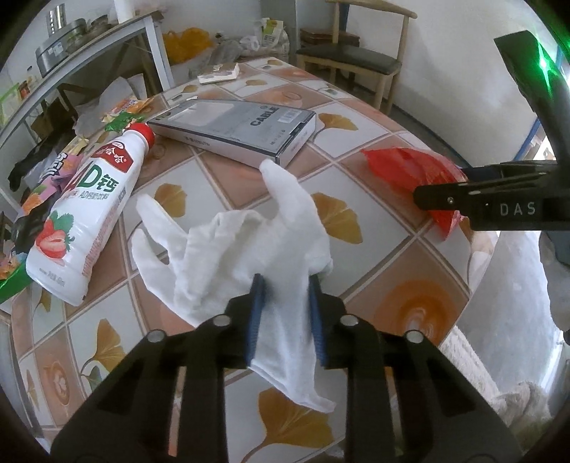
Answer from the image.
The depth of point column 239, row 58 is 105 centimeters.
Between point column 402, row 255 and point column 175, row 361, the nearer to the camera turns out to be point column 175, row 361.
Seen from the camera, point column 266, row 69 lies at a depth of 37 centimeters.
Of the pair point column 176, row 164 and point column 141, row 249, the one farther out is point column 176, row 164.
Going straight from point column 176, row 164 to point column 266, row 69 covers 32 centimeters.
The depth of point column 264, row 69 is 37 centimeters.
